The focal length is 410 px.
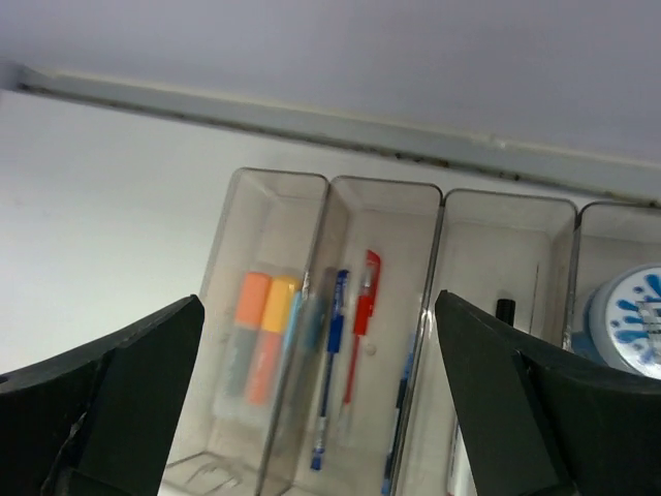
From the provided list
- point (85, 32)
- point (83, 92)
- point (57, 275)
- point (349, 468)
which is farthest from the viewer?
point (83, 92)

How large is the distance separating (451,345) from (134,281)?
348 mm

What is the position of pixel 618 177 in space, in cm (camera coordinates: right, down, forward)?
(20.1, -5.2, 28.4)

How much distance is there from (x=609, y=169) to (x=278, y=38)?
0.255 m

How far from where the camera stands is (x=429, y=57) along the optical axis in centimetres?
25.7

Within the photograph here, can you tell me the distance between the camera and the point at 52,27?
1.310 ft

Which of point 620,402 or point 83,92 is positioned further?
point 83,92

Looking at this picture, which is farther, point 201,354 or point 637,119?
point 201,354

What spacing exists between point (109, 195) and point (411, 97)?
325 mm

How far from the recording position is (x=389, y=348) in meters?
0.305

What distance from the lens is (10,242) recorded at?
45.6 cm

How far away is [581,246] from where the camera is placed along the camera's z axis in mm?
261

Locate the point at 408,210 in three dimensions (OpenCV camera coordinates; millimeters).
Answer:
(59, -32, 317)

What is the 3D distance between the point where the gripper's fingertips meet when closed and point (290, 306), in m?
0.174

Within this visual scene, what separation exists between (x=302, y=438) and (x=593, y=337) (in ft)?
0.675

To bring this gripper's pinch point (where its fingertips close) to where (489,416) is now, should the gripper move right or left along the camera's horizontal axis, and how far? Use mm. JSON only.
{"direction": "right", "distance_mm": 44}

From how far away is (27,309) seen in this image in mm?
422

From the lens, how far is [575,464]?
6.5 centimetres

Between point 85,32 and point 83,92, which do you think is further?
point 83,92

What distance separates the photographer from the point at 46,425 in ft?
0.226

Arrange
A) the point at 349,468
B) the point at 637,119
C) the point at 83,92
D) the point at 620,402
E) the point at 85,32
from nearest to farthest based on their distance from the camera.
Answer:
the point at 620,402 < the point at 637,119 < the point at 349,468 < the point at 85,32 < the point at 83,92

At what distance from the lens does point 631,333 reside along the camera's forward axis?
206 mm

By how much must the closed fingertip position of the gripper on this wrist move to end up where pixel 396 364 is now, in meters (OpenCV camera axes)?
(0.052, 0.064, 0.152)

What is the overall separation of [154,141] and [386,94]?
0.259 metres

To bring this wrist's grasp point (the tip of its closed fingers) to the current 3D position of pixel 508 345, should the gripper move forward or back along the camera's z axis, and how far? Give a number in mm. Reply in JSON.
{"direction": "back", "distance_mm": 57}

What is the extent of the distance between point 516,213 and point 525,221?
0.013 metres

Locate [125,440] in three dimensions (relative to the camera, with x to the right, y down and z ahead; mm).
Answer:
(-48, 44, 94)
